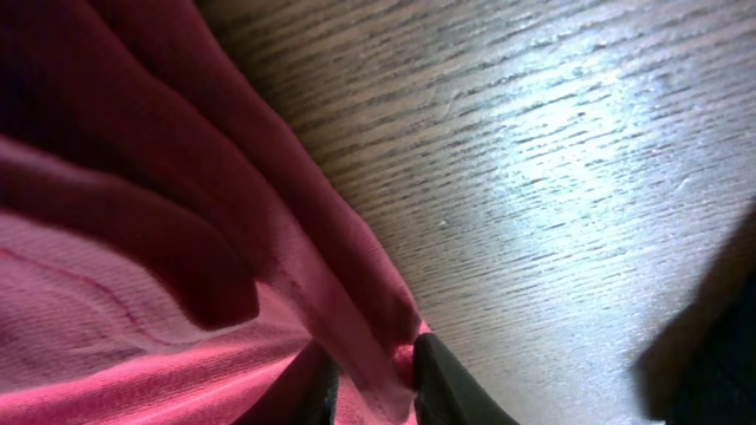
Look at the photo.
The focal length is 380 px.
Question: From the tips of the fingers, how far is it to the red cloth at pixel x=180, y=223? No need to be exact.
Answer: 6cm

